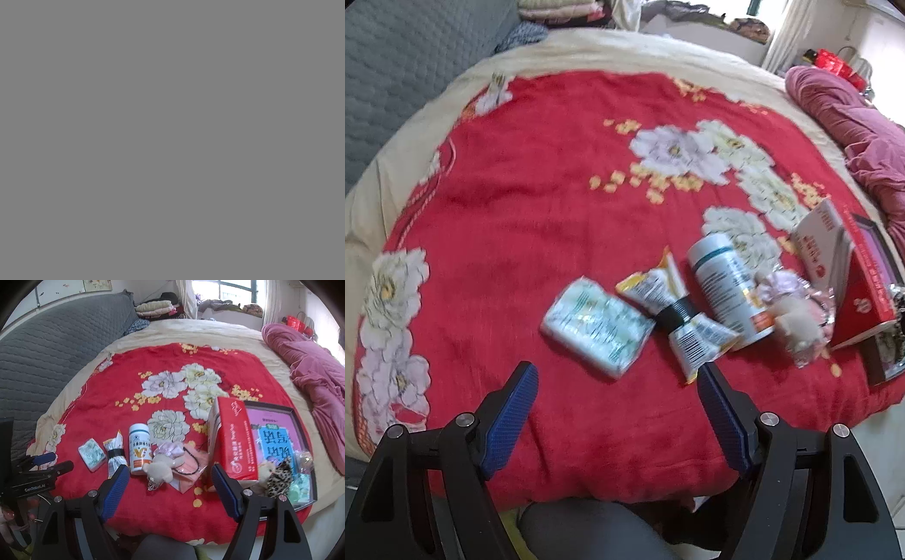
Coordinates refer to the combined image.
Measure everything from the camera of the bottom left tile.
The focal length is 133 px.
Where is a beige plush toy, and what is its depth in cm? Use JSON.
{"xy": [160, 468], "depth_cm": 22.1}
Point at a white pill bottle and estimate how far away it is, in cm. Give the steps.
Location: (138, 450)
Edges: (129, 449), (150, 448)
Apparent span = sqrt((150 - 129)^2 + (449 - 448)^2) = 21 px
True span ≈ 4.5 cm
Distance from the camera = focal length * true span / apparent span = 133 * 4.5 / 21 = 28.5 cm
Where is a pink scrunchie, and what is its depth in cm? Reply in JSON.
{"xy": [170, 448], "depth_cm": 25.4}
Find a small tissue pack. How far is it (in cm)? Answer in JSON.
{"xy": [91, 453], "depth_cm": 28.2}
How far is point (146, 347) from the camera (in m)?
0.596
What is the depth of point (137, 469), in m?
0.241
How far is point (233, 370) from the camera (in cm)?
46.2
